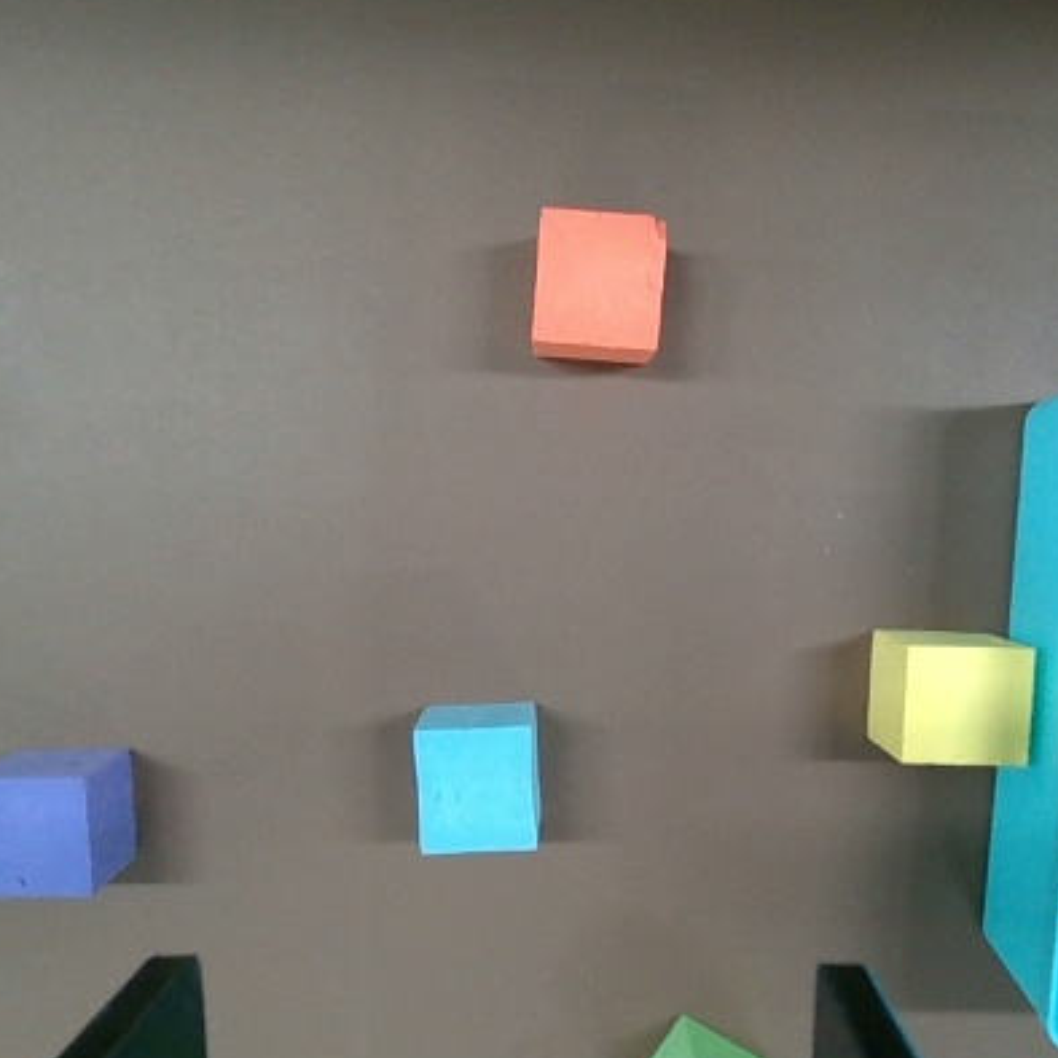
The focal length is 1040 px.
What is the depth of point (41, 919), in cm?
56.5
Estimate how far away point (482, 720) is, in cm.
51.5
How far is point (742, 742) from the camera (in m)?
0.566
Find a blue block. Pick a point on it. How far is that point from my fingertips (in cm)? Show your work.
Where the fingertips would meet: at (518, 986), depth: about 16.4 cm
Blue block: at (46, 817), depth: about 49.8 cm
Ahead = object depth - fingertip depth = 49.8 - 16.4 = 33.4 cm
Right of the fingertips: about -25.0 cm
Down from the fingertips: about 4.1 cm
Straight-line distance = sqrt(ahead^2 + right^2 + down^2) = sqrt(33.4^2 + (-25.0)^2 + 4.1^2) = 41.9 cm
